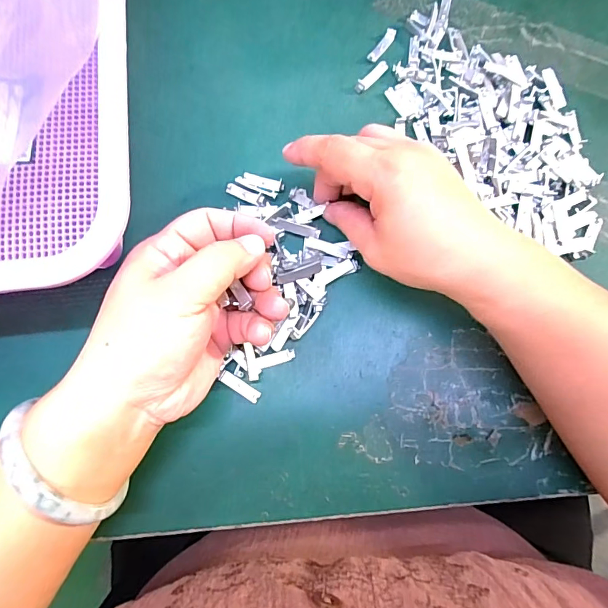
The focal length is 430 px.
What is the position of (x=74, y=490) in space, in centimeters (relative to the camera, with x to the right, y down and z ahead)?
(-10.1, 8.2, 18.9)

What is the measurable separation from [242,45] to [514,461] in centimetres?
33.6

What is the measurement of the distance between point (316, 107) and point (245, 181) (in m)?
0.077

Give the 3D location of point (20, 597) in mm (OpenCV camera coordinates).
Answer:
(-129, 133, 194)

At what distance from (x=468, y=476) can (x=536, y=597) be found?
77mm

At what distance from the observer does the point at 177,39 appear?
1.027 ft

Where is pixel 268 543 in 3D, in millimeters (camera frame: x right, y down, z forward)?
(-23, 150, 270)

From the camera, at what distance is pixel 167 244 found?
214 millimetres

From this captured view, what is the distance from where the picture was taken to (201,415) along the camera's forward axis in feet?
0.850

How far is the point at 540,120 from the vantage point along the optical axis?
0.954 ft

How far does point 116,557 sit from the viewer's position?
1.281ft

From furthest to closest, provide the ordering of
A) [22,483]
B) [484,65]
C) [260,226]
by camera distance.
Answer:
[484,65]
[260,226]
[22,483]

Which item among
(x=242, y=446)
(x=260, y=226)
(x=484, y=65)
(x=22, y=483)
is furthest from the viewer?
(x=484, y=65)

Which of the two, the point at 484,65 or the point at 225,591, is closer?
the point at 225,591

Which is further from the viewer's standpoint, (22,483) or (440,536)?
(440,536)

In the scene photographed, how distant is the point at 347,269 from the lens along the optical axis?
0.272 m

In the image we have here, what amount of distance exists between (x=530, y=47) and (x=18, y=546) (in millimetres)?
431

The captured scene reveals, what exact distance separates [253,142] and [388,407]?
0.656ft

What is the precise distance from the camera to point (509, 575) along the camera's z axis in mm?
194

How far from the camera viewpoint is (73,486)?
188mm

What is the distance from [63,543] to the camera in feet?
0.666

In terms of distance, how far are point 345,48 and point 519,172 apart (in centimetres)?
15.2

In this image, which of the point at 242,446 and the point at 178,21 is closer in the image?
the point at 242,446
